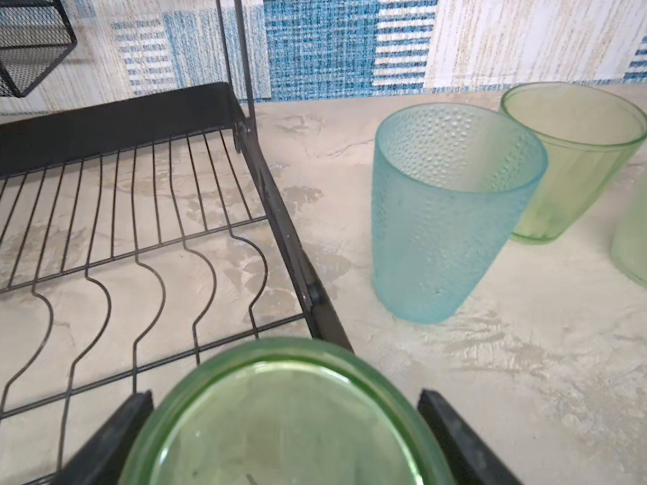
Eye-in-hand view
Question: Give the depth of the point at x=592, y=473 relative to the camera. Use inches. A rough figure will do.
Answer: I'd estimate 8 inches.

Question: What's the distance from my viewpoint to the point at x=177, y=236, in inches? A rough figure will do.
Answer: 11 inches.

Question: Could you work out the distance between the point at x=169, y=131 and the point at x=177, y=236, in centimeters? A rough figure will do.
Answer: ~14 centimeters

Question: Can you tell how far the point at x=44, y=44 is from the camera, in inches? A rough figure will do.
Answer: About 15 inches from the camera.

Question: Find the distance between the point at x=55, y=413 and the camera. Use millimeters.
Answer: The point at x=55, y=413 sits about 183 millimeters away.

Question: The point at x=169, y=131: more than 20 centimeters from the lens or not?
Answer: Yes.

